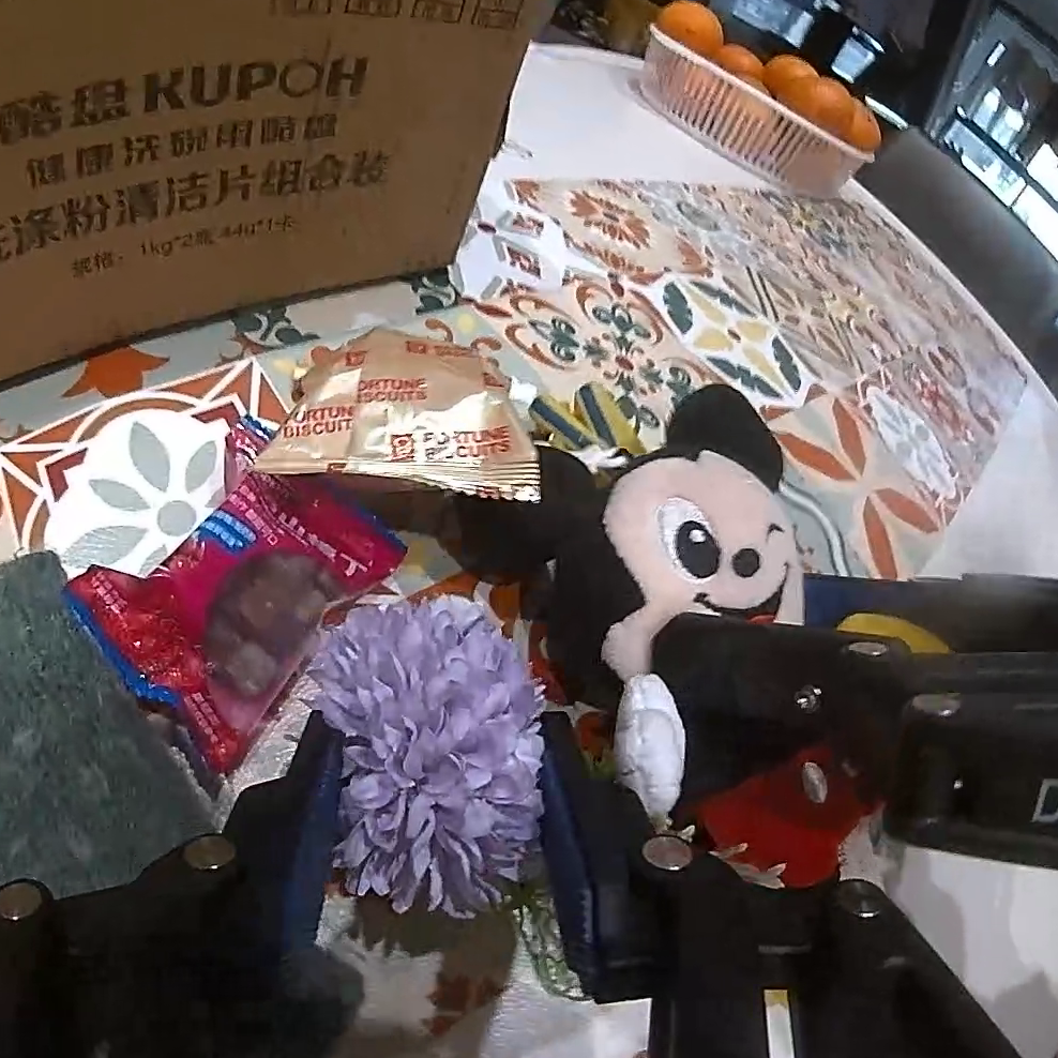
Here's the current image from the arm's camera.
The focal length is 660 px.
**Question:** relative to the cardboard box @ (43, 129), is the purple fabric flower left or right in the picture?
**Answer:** right

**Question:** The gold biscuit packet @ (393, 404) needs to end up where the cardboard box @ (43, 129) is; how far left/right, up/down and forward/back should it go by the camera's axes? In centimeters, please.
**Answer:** left 8.8 cm, up 7.1 cm, back 3.7 cm

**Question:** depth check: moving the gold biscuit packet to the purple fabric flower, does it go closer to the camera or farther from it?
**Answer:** closer

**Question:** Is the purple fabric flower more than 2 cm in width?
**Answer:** yep

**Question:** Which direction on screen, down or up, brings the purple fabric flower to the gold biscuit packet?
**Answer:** up

